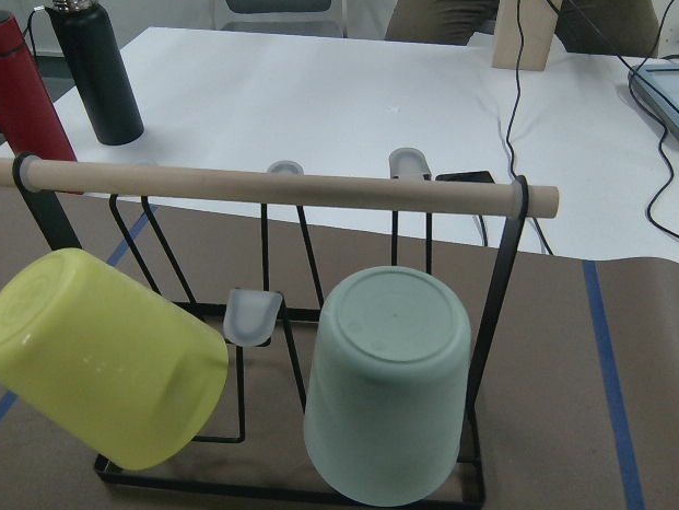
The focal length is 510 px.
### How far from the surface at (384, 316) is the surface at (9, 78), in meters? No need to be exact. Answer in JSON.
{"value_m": 0.56}

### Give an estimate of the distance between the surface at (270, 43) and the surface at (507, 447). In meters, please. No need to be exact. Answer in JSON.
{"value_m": 0.94}

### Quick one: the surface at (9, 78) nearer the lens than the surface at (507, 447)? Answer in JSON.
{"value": false}

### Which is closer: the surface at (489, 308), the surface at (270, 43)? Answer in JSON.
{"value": "surface at (489, 308)"}

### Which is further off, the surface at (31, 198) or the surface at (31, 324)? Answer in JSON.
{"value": "surface at (31, 198)"}

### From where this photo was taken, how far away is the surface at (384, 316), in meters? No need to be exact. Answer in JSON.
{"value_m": 0.19}

